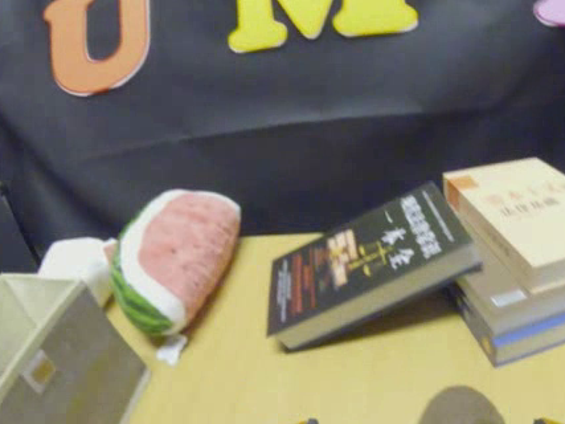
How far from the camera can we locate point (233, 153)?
2.817 feet

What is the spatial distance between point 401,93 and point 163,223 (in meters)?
0.475

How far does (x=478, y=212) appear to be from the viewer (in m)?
0.465

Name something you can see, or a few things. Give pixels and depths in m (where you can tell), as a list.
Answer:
- wooden table [373,380]: 0.424 m
- beige fabric storage box [29,382]
- watermelon-slice plush [177,256]: 0.584 m
- dark book [369,265]: 0.488 m

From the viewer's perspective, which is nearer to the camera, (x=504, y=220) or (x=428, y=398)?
(x=428, y=398)

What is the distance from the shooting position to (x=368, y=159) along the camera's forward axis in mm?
791

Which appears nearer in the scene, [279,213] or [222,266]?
[222,266]

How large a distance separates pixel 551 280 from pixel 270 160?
23.57 inches

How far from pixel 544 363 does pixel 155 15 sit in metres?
0.971

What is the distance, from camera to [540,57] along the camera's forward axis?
2.026 ft

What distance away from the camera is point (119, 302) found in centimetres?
54.8

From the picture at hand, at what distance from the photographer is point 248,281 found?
0.694 meters

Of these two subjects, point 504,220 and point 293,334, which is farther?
point 293,334

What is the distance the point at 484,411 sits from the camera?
0.280 meters

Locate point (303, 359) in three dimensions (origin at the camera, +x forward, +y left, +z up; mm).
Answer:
(488, -16, -200)

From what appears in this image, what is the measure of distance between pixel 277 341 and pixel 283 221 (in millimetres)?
397

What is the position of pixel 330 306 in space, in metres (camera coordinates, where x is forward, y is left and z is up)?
(0.469, -0.051, -0.121)

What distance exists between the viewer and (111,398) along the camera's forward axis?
437 mm
